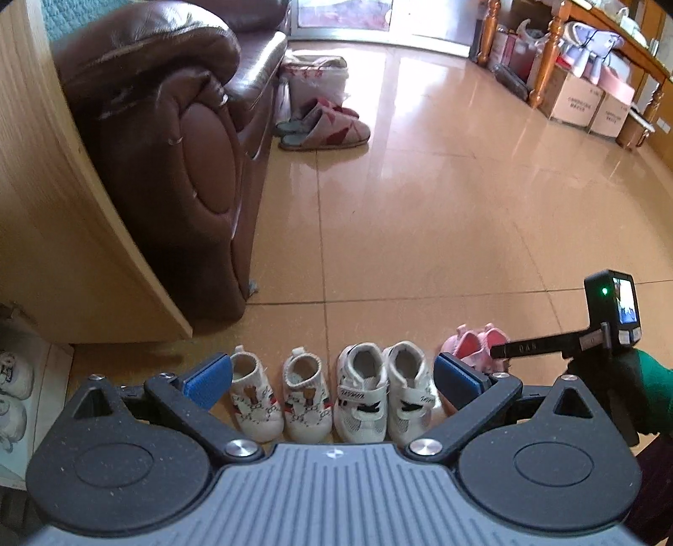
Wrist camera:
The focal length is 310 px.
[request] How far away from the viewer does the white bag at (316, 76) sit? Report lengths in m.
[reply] 0.767m
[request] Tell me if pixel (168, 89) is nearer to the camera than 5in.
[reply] nope
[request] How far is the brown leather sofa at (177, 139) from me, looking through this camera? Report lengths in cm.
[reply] 21.9cm
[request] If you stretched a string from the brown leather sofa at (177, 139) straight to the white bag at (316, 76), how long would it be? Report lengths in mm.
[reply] 724mm
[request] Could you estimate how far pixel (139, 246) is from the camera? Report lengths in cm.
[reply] 29.0cm
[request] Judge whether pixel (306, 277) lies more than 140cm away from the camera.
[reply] nope
